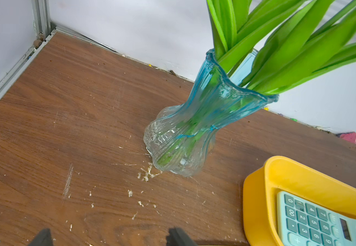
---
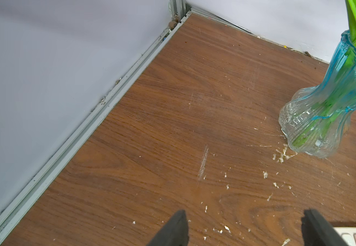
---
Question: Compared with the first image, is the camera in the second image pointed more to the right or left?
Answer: left

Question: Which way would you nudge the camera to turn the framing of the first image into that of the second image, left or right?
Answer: left

